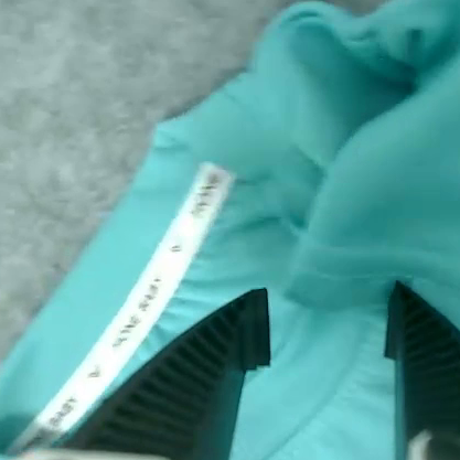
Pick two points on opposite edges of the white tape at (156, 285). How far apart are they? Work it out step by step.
True size ≈ 10.2 cm
Opposite edges: (41, 445), (227, 171)
Size in pixels = √((227 - 41)² + (445 - 171)²) = 331 px
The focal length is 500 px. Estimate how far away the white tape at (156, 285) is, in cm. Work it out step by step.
Distance from the camera = focal length · true size / size in pixels = 500 · 10.2 / 331 = 15.4 cm
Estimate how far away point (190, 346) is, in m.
0.106
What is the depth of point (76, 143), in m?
0.146
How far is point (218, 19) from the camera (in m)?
0.134
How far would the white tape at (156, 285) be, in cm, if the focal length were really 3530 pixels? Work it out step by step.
Distance from the camera = focal length · true size / size in pixels = 3530 · 10.2 / 331 = 108.8 cm
